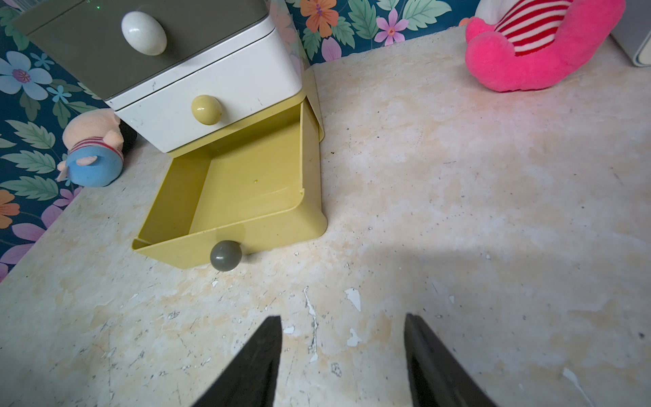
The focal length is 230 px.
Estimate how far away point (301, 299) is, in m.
0.213
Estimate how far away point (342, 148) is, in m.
0.303
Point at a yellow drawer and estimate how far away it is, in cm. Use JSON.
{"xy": [240, 191], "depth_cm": 31.9}
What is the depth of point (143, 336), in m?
0.248
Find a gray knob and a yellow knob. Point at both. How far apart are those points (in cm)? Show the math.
Gray knob: at (227, 250), depth ≈ 22.3 cm
Yellow knob: at (206, 108), depth ≈ 23.4 cm
Offset across the image ≈ 13.7 cm
Depth offset = 23.4 - 22.3 = 1.1 cm
Distance = √(offset across the image² + depth offset²) = √(13.7² + 1.1²) = 13.7 cm
